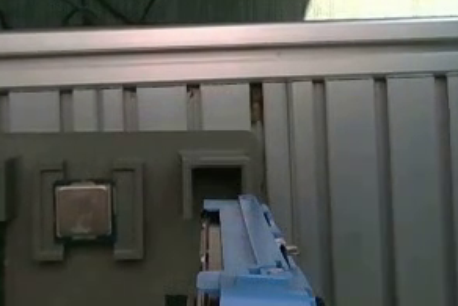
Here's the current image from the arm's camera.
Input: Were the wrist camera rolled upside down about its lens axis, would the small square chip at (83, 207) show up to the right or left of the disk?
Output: right
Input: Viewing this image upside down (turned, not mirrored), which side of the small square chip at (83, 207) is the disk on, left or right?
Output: left
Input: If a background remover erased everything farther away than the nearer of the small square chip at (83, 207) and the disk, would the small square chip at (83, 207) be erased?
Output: yes
